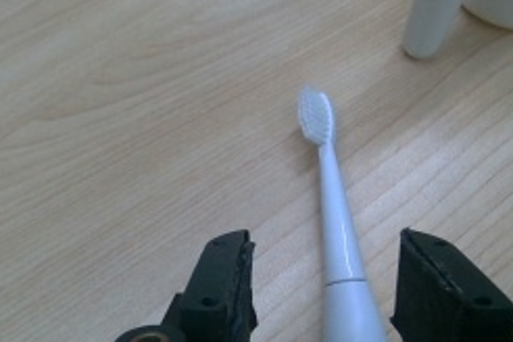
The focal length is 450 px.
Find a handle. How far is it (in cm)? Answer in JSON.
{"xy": [422, 44], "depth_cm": 19.9}
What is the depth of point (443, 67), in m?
0.206
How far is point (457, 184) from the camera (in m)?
0.189
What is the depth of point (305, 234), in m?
0.184
